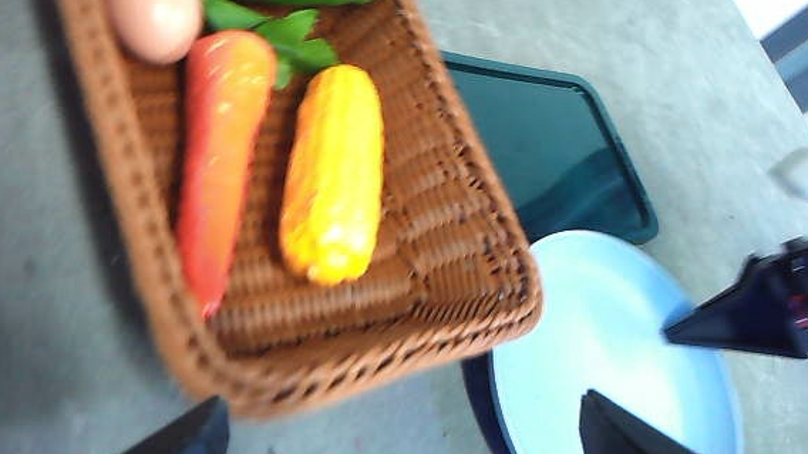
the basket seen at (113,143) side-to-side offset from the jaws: left by 10.8 centimeters
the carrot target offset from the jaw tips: left by 8.5 centimeters, then up by 1.4 centimeters, then forward by 18.4 centimeters
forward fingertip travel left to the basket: 13.2 centimeters
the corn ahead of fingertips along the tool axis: 19.0 centimeters
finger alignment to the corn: left by 3.6 centimeters, then up by 0.2 centimeters
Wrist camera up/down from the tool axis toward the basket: up
